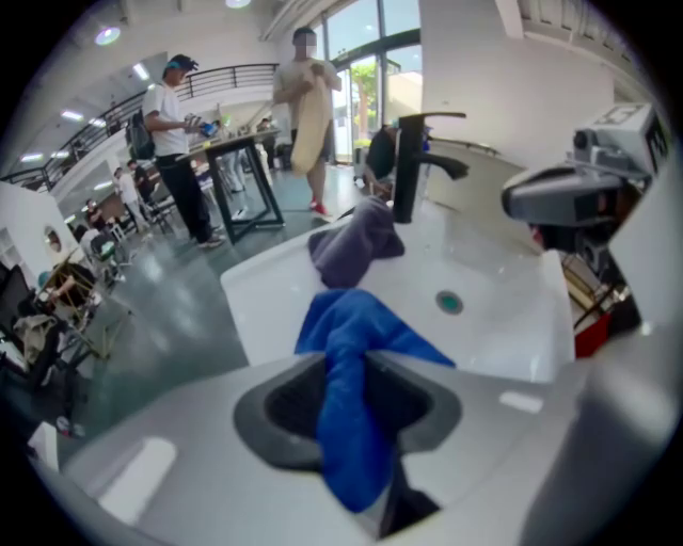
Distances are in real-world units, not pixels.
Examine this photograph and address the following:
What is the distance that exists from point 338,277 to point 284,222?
1353 millimetres

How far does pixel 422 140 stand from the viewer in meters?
0.180

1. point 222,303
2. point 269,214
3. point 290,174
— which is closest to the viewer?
point 222,303

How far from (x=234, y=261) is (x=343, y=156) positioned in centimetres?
379.8

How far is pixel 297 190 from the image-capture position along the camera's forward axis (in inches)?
85.06

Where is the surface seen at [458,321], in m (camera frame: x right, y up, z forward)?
(0.129, -0.053, 0.152)

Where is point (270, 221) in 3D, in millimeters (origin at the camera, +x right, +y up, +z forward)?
(-622, 458, 1290)

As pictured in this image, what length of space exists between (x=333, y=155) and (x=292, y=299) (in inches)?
183.43

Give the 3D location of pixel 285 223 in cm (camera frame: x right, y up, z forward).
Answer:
(-50.9, 45.5, 136.1)

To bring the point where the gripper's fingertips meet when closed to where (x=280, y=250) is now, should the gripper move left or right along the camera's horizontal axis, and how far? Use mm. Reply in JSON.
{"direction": "left", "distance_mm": 93}

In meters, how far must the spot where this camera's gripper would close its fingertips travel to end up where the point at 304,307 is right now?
0.067

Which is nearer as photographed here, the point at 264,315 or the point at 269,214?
the point at 264,315

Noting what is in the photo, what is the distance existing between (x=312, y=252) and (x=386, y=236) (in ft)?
0.325

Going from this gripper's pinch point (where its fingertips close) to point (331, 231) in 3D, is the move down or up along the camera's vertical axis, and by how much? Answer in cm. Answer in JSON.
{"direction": "up", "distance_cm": 10.7}

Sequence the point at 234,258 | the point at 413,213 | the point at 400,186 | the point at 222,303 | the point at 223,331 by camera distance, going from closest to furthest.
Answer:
the point at 400,186, the point at 413,213, the point at 223,331, the point at 222,303, the point at 234,258

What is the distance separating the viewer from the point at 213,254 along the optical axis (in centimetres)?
110.3

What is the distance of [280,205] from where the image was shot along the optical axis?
1727mm

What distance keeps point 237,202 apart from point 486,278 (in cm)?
276.9

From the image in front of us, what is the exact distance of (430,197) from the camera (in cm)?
35.6

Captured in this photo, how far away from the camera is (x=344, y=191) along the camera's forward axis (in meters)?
2.005

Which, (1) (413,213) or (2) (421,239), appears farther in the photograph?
(1) (413,213)

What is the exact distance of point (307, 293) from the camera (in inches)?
6.56

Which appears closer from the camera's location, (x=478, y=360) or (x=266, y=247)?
(x=478, y=360)

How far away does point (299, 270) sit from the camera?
18.8 cm

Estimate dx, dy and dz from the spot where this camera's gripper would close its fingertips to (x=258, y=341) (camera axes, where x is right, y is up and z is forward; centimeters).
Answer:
(-8.5, -0.9, 2.1)

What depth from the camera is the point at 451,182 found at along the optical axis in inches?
11.54

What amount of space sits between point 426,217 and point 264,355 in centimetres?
35.9
